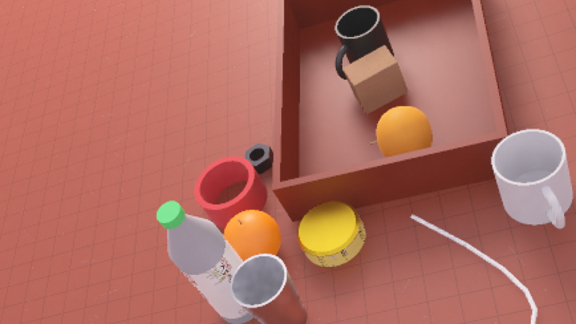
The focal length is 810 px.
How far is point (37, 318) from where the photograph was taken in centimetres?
117.6

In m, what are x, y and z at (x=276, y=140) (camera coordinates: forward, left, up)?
(1.115, 0.016, 0.029)

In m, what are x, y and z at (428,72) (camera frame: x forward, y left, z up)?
(1.191, -0.202, 0.129)

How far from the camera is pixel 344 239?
1019 millimetres

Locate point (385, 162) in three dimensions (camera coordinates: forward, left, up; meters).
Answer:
(1.019, -0.121, -0.001)

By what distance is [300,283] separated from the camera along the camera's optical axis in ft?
3.427

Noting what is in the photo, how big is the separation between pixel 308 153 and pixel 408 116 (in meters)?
0.184

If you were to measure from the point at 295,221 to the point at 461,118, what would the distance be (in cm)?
26.4

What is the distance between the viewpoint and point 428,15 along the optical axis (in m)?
1.267

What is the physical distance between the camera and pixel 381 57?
45.41 inches

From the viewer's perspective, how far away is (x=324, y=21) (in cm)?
134.8

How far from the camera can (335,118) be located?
3.943ft

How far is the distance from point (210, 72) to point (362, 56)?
304 millimetres

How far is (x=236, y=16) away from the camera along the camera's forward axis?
1.453 metres

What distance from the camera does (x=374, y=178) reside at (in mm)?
1040
